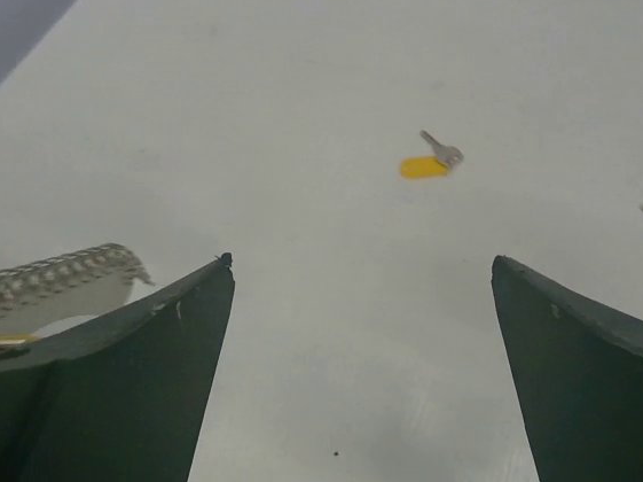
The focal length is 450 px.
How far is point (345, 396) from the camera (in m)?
0.353
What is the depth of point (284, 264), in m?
0.415
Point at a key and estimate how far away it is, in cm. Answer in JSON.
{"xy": [449, 156], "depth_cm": 43.6}
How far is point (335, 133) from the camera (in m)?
0.475
